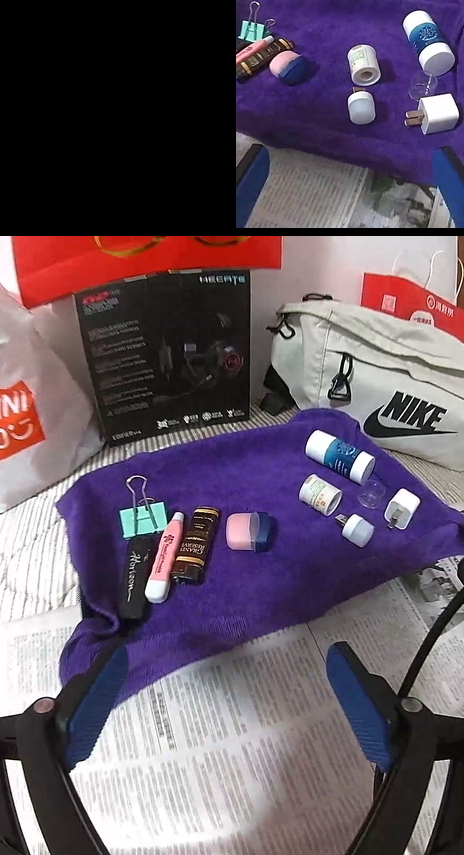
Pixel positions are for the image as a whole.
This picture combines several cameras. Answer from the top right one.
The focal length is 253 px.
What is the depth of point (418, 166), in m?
0.174
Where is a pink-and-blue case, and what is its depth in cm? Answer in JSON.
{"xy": [288, 65], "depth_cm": 25.6}
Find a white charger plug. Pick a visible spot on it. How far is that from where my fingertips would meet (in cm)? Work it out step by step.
Where the fingertips would meet: pixel (354, 150), depth ≈ 12.9 cm
White charger plug: pixel (437, 113), depth ≈ 19.9 cm
Ahead = object depth - fingertip depth = 19.9 - 12.9 = 7.0 cm
Right of the fingertips ≈ 6.9 cm
Down from the fingertips ≈ -1.0 cm
Distance = √(ahead² + right² + down²) = √(7.0² + 6.9² + (-1.0)²) = 9.9 cm
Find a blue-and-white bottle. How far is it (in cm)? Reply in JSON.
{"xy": [427, 41], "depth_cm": 24.8}
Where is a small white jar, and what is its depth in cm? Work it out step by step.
Pixel: (364, 65)
Opposite edges: (359, 45), (368, 86)
Span in pixels = √((368 - 359)² + (86 - 45)²) = 42 px
Actual span ≈ 4.2 cm
Depth = focal length · actual span / span in pixels = 253 · 4.2 / 42 = 25.3 cm
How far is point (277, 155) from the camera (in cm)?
21.5
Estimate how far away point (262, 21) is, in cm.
34.8
